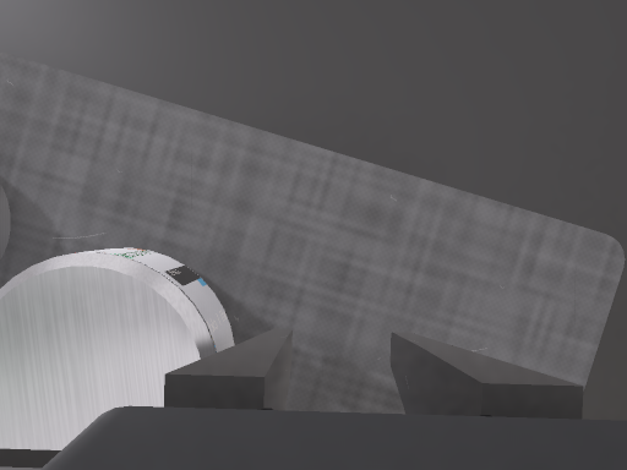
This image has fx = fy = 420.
the can @ x=97, y=339 distance from viewpoint (m) ... 0.134
range the can @ x=97, y=339 to the point at x=236, y=135 (m) ... 0.089
true distance the point at x=30, y=114 to the point at x=550, y=0 (m) ... 0.211
viewer distance to the point at x=30, y=114 (m) ... 0.167
sensor-to-point at x=53, y=70 distance (m) ... 0.167
